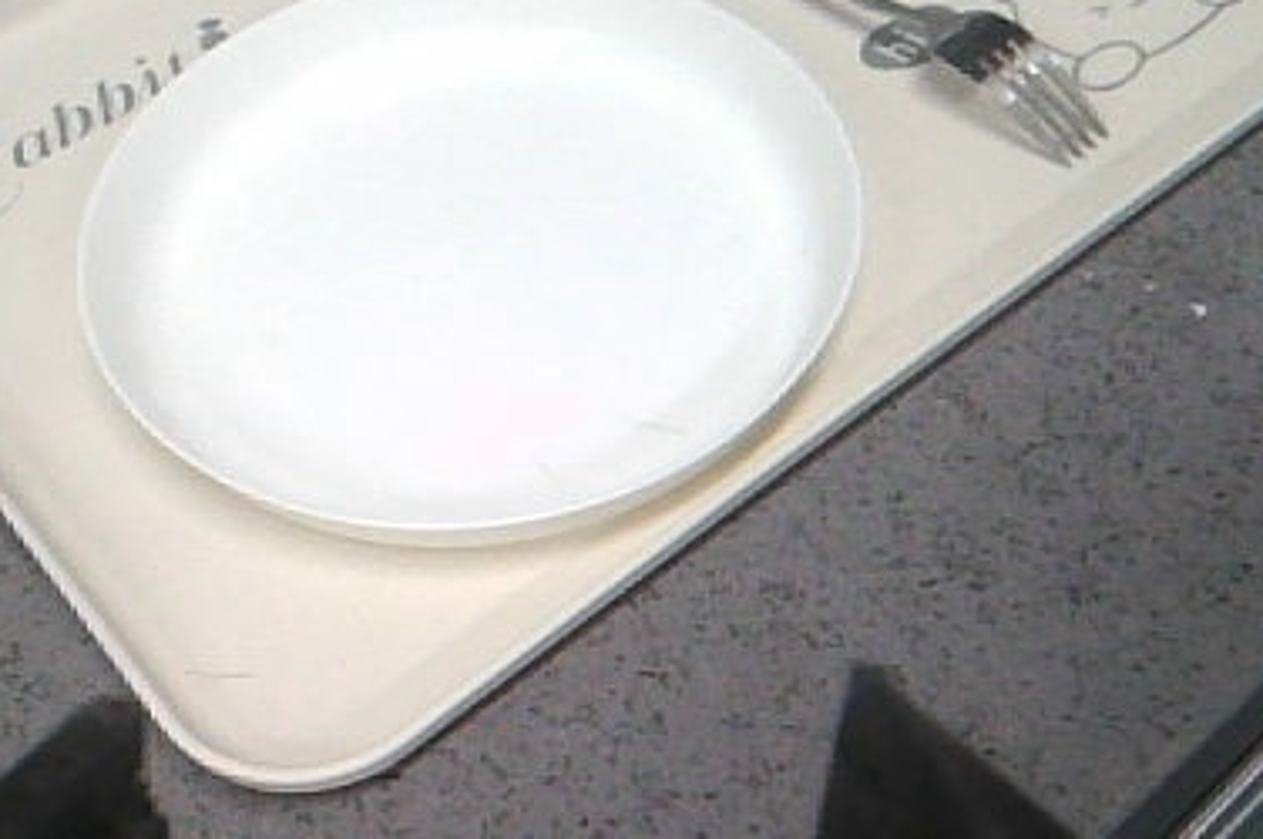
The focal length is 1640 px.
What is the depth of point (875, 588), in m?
0.339
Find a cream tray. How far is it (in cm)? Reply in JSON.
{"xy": [38, 219], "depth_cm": 42.4}
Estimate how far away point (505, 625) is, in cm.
33.6
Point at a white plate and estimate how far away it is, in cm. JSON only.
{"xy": [465, 243], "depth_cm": 40.1}
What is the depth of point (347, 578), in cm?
34.8
